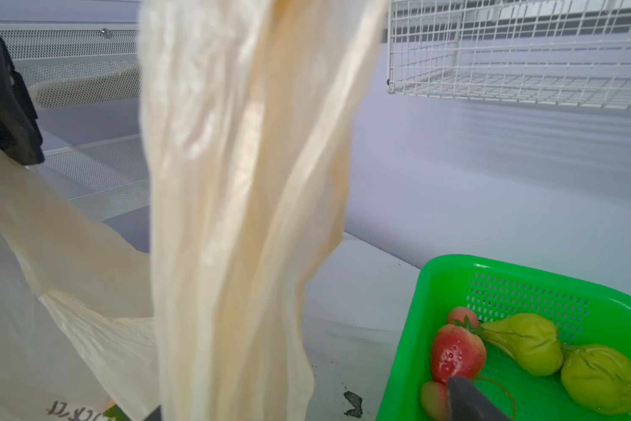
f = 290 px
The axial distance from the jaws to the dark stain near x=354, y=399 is 0.17 meters.
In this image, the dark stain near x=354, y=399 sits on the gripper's right.
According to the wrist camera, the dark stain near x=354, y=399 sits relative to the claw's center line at 0.25 meters down.
